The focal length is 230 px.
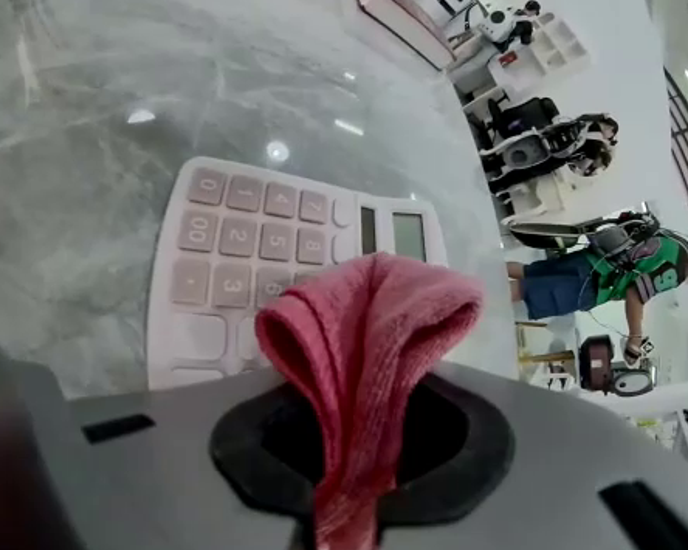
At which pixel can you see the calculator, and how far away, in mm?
(258, 259), 105 mm

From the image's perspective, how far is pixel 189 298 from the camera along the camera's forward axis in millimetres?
90

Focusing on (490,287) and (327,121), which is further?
(490,287)

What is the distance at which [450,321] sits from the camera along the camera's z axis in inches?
2.81

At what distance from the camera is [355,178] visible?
0.558 ft

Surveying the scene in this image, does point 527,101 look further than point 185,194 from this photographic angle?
Yes

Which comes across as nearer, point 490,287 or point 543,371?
point 490,287

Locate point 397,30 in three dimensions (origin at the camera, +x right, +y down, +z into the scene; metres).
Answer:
(0.080, -0.408, 0.257)

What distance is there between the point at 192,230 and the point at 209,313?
3.7 cm

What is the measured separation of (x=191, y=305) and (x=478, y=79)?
14.300 feet

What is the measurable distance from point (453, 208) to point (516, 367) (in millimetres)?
286

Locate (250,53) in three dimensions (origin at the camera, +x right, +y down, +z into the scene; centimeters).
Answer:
(-7.7, -16.3, 12.5)

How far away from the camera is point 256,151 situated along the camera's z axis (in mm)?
126

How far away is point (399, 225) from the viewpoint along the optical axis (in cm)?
13.9

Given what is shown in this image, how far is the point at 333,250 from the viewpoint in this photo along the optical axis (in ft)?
0.400

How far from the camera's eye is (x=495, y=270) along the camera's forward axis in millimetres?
305

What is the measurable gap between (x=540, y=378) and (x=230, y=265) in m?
3.848

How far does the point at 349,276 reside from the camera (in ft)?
0.305

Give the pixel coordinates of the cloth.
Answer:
(363,338)
